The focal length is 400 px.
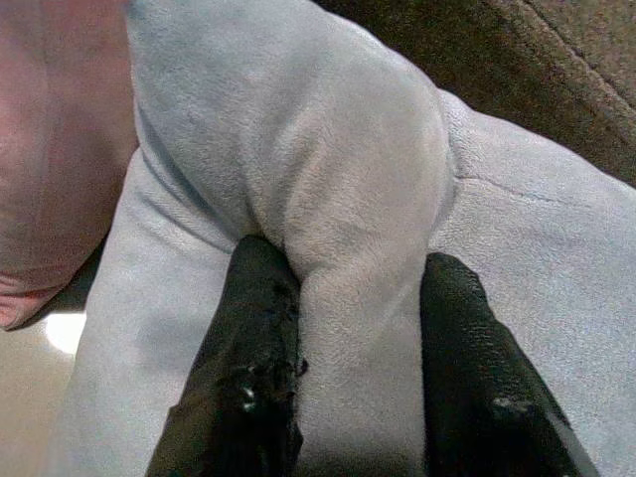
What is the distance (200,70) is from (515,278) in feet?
0.287

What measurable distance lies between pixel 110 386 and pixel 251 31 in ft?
0.322

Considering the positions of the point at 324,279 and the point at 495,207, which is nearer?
the point at 324,279

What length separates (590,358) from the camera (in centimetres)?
9.6

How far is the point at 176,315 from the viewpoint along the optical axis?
0.357ft

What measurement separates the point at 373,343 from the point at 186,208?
66 millimetres

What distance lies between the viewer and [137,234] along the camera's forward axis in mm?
119

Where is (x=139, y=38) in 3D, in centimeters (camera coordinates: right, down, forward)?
(-3.5, -3.9, 7.9)

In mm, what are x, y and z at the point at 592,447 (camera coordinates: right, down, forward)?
(63, 48, 91)

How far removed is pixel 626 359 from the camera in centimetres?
9.7

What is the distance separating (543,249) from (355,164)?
0.061 m

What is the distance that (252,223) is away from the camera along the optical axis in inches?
3.47

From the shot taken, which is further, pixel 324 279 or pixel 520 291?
pixel 520 291

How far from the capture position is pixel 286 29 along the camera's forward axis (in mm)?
77

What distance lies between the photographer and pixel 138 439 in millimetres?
103

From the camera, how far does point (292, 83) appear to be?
0.247 ft

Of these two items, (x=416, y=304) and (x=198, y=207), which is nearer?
(x=416, y=304)

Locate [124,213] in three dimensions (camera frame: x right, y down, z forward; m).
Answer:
(-0.059, -0.007, 0.124)

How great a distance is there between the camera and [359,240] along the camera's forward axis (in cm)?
7.1

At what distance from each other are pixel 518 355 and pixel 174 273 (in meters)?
0.087
